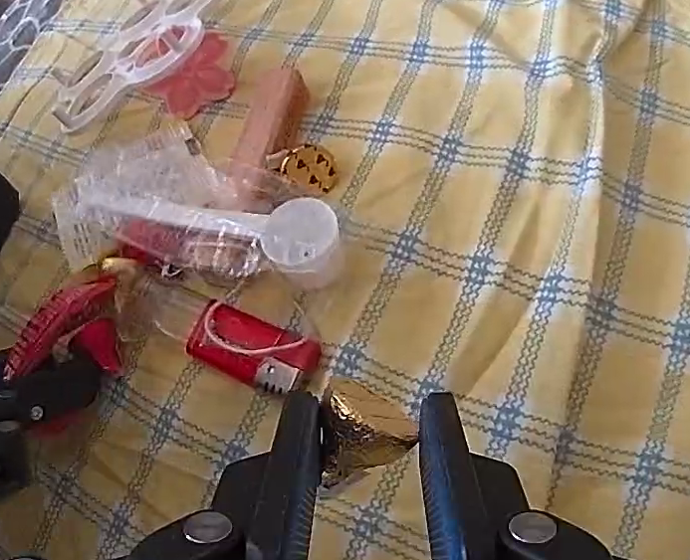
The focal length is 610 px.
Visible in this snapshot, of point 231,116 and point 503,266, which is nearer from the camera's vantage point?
point 503,266

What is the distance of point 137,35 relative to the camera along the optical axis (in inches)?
11.96

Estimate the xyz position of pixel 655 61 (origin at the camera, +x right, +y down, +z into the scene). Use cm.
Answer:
(13.4, -9.4, 22.9)

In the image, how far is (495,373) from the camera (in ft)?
0.631

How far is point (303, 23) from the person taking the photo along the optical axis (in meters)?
0.293

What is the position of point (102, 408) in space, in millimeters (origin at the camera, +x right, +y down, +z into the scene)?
(-96, 52, 228)

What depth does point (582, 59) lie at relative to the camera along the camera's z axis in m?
0.228

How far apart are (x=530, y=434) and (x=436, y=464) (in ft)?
0.318

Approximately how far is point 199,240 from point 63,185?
11.4cm

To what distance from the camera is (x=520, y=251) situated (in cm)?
20.8

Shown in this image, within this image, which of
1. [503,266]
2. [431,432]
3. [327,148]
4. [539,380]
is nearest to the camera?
[431,432]

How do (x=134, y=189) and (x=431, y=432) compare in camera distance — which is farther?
(x=134, y=189)

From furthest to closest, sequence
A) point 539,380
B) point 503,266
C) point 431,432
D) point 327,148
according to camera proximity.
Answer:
point 327,148
point 503,266
point 539,380
point 431,432

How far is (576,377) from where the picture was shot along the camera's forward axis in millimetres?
186

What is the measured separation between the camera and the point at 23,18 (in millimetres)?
395

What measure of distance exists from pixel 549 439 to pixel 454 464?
0.323 ft

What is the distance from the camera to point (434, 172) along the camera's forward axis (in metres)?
0.232

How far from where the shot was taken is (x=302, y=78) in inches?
10.80

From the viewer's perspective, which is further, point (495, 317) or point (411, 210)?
point (411, 210)

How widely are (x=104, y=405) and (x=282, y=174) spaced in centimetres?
11.7

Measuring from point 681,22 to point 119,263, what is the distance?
272 mm

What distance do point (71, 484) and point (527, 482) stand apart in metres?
0.170

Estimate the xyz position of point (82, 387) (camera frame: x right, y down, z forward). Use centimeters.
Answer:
(-9.9, 4.1, 21.4)
